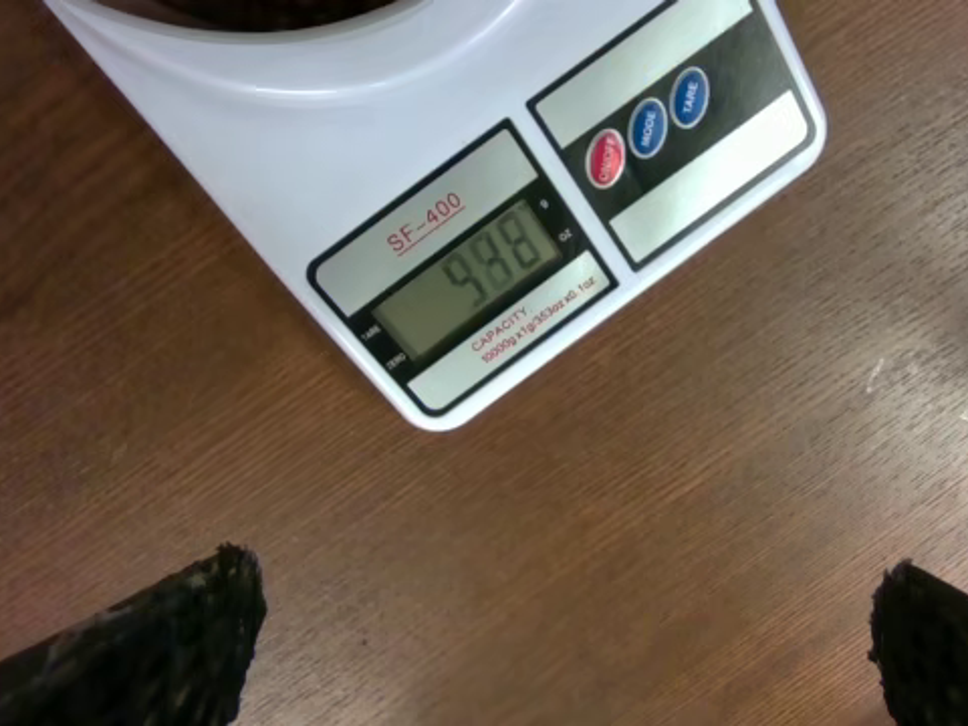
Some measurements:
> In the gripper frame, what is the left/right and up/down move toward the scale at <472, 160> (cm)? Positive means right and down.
[-3, -4]
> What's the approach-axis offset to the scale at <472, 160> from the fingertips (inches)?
4
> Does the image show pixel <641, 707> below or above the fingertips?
below
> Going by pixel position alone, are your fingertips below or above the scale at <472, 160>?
below
